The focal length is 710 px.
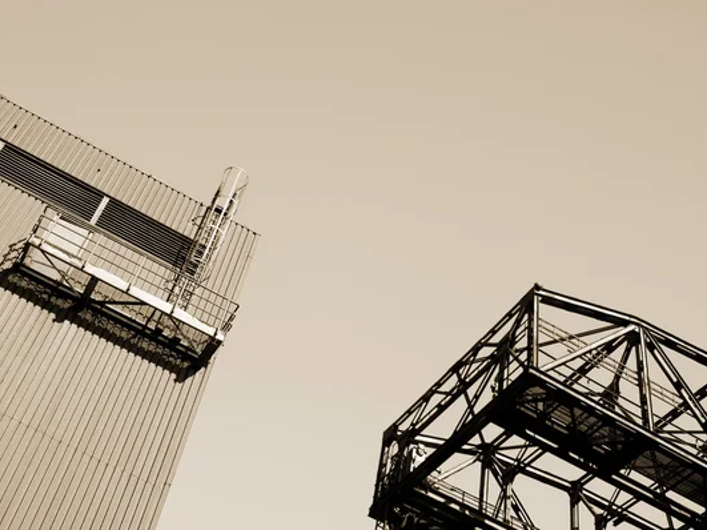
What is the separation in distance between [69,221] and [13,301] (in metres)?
3.04

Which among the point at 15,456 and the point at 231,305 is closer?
the point at 15,456

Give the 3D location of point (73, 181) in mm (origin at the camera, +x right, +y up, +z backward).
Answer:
(-7842, 2334, -19746)

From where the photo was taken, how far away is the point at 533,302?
15.2 metres

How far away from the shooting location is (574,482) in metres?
18.0

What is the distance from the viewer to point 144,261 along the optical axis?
19.5 meters

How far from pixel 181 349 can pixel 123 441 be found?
2.85 m

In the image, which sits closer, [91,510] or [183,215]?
[91,510]

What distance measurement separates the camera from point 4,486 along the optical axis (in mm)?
14245

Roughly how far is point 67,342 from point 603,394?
41.1 feet

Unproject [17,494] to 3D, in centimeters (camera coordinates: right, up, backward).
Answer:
(-682, -467, -1431)

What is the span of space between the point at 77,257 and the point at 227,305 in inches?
164

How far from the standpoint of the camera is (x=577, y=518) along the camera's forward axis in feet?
58.0

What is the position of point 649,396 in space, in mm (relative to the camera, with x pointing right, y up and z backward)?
(6154, -2731, -14764)

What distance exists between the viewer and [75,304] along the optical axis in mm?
17411

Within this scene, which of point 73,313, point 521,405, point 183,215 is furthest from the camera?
point 183,215

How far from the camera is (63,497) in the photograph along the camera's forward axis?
1476cm

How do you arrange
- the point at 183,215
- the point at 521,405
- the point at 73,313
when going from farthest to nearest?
the point at 183,215, the point at 73,313, the point at 521,405

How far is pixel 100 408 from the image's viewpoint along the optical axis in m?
16.3

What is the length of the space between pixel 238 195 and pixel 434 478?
406 inches

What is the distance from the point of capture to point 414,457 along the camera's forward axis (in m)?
16.9

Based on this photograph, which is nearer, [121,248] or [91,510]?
[91,510]

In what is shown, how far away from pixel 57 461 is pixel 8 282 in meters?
4.58
